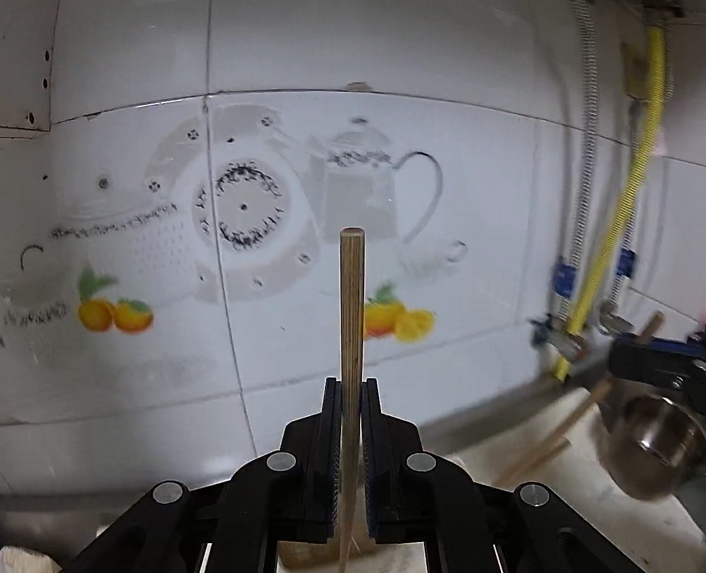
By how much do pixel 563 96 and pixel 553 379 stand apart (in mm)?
403

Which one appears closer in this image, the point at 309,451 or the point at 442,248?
the point at 309,451

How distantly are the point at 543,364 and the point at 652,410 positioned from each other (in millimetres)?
240

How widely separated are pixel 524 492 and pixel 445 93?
0.32 meters

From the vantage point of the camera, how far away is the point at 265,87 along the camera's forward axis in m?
0.24

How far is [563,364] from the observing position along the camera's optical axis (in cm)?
49.4

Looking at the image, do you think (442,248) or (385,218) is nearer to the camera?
(385,218)

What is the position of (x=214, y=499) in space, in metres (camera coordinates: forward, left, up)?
(0.071, 0.032, -0.049)

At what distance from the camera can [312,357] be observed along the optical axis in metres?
0.33

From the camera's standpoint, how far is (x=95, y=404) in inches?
10.29

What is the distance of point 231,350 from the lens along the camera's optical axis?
29.9 cm

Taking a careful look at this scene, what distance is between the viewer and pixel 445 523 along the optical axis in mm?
59

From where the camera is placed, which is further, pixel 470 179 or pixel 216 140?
pixel 470 179

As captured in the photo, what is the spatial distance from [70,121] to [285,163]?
0.567 ft

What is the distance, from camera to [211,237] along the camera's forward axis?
0.856 ft

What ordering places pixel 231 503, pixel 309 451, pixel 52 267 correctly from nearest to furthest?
1. pixel 231 503
2. pixel 309 451
3. pixel 52 267

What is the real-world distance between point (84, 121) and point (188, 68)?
0.277 feet

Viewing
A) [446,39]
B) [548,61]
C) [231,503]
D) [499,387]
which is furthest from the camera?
[499,387]

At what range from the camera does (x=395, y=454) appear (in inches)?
3.33

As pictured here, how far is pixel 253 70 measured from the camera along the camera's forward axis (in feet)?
0.75

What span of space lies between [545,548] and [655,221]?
65.0cm

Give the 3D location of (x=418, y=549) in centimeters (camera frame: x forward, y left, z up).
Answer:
(26.8, -6.0, -23.8)

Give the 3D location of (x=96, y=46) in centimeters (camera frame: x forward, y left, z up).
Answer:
(17.3, 18.3, 17.5)
